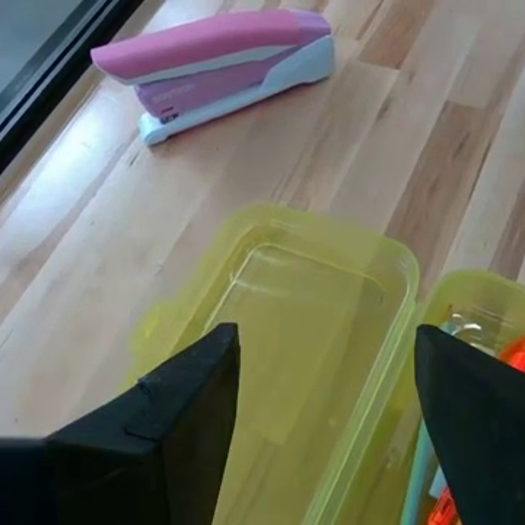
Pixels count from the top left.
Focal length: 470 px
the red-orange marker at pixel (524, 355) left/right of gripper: right
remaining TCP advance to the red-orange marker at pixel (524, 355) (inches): 5.5
